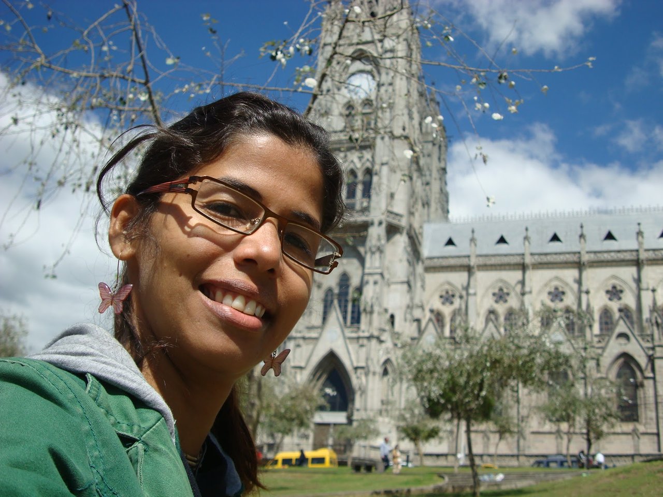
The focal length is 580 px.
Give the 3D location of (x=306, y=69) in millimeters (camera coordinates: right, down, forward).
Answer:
(-300, -2190, 7129)

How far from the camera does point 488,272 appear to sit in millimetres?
45344

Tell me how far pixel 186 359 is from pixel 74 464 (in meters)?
0.50

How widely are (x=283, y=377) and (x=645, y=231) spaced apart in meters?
31.9

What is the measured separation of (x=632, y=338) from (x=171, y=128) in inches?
1603

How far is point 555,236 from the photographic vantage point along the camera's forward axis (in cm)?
4778

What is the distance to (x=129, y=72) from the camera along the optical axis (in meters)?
6.39

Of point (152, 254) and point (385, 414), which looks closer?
point (152, 254)

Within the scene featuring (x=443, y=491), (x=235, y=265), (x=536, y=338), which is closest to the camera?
(x=235, y=265)

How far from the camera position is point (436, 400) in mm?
18203

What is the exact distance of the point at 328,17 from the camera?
690 centimetres

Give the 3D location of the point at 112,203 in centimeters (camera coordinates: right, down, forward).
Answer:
(-66, -13, 175)

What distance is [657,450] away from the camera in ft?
109

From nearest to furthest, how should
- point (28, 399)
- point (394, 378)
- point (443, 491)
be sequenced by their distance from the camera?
point (28, 399) < point (443, 491) < point (394, 378)

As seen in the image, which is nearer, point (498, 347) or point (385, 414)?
point (498, 347)

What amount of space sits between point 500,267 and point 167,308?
4602 cm

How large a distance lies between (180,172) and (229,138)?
0.15 metres

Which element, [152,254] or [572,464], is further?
[572,464]

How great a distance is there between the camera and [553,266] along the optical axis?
4428 centimetres

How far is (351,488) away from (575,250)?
36.2 m

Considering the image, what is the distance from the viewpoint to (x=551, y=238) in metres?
47.8

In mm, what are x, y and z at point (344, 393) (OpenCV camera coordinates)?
(805, 8820, 35594)

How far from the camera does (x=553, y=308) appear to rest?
128 ft
